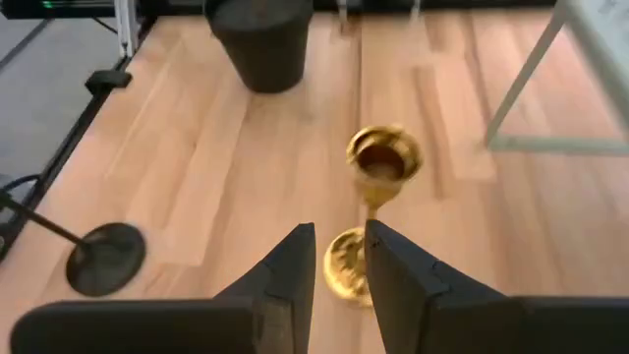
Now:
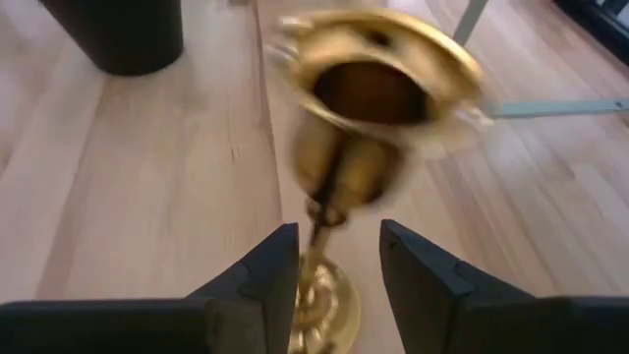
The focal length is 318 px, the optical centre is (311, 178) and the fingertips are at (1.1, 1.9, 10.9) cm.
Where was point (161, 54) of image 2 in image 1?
[288, 81]
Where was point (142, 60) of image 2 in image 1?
[274, 84]
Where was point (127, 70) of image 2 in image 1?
[264, 90]
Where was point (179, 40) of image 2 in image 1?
[301, 72]
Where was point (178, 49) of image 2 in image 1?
[299, 76]
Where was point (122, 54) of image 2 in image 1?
[264, 81]
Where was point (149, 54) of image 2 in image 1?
[281, 81]
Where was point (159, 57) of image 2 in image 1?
[287, 83]
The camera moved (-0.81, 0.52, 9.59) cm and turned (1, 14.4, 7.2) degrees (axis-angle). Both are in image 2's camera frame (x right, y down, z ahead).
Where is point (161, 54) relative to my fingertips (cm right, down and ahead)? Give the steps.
Same point in image 1: (288, 81)
Lens distortion: small
Corrected for the turn = (288, 81) rotated by (-1, -14.4, -7.2) degrees = (192, 91)
Disparity in y = 91 − 54 = 37 px
Pixels from centre = 91 − 178 = -87 px
Depth = (focal length × move down − pixels from centre × move ahead) / disparity = (318 × 0.52 − (-87) × 9.59) / 37 = (165.36 − (-834.33)) / 37 = 999.69 / 37 = 27.0 cm
Right of the camera ≈ -12.9 cm
Down from the camera ≈ -10.6 cm
From the fingertips = (right, down, depth) − fingertips = (-12.9, -10.6, 27.0) − (1.1, 1.9, 10.9) = (-14.0, -12.5, 16.1) cm
Is that point where the fingertips would close? no
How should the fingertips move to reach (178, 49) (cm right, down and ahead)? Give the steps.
Same point in image 1: (299, 76)
Lens distortion: small
Corrected for the turn = (299, 76) rotated by (-1, -14.4, -7.2) degrees = (204, 85)
Disparity in y = 85 − 49 = 36 px
Pixels from centre = 85 − 178 = -93 px
Depth = (focal length × move down − pixels from centre × move ahead) / disparity = (318 × 0.52 − (-93) × 9.59) / 36 = (165.36 − (-891.87)) / 36 = 1057.23 / 36 = 29.4 cm
Right of the camera = (x − centre x) × depth / focal length = (178 − 311) × 29.4 / 318 = -12.3 cm
Down from the camera = (y − centre y) × depth / focal length = (49 − 178) × 29.4 / 318 = -11.9 cm
From the fingertips = (right, down, depth) − fingertips = (-12.3, -11.9, 29.4) − (1.1, 1.9, 10.9) = (-13.4, -13.8, 18.5) cm
Is that point where the fingertips would close? no
